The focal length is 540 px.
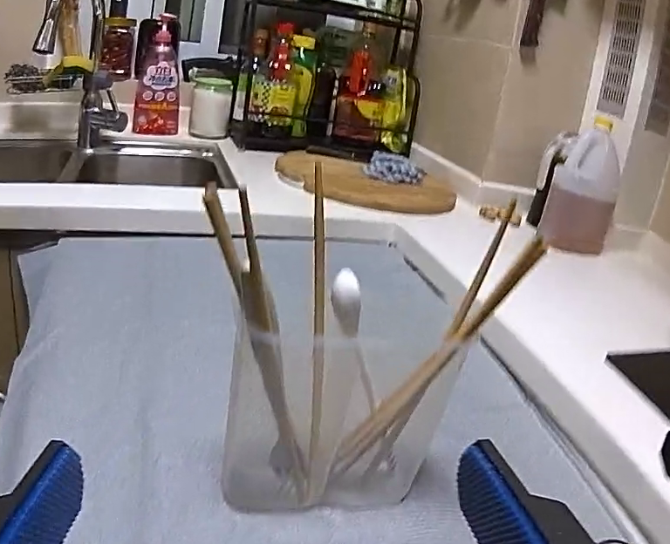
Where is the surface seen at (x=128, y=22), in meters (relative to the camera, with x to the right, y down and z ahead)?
(-0.470, -0.600, 1.102)

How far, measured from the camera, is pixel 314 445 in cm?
33.9

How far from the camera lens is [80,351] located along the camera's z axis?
1.550 ft

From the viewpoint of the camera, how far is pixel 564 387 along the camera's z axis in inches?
19.12

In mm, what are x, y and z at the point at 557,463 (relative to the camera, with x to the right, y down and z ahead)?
(213, 175, 451)

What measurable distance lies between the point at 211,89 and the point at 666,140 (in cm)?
99.5

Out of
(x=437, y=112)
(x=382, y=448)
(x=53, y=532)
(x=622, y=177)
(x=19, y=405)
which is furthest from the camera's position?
(x=437, y=112)

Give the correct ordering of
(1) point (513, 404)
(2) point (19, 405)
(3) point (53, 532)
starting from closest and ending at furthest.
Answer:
(3) point (53, 532) → (2) point (19, 405) → (1) point (513, 404)

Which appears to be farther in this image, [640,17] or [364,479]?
[640,17]

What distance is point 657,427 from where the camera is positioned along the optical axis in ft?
1.455

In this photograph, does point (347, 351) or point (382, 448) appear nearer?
point (347, 351)

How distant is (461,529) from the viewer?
369mm

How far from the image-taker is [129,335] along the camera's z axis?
51.5 cm

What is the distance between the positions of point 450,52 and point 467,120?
6.91 inches

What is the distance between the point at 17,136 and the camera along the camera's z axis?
3.378ft

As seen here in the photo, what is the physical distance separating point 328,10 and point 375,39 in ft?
0.464

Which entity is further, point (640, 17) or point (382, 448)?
point (640, 17)

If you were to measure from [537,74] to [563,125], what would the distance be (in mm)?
125

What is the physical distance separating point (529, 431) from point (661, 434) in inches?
5.46

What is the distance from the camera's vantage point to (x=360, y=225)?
32.81 inches

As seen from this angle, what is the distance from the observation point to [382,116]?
3.954 ft

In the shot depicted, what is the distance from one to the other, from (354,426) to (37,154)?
982 millimetres

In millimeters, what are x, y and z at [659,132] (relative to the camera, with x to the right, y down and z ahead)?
(655, -281, 905)
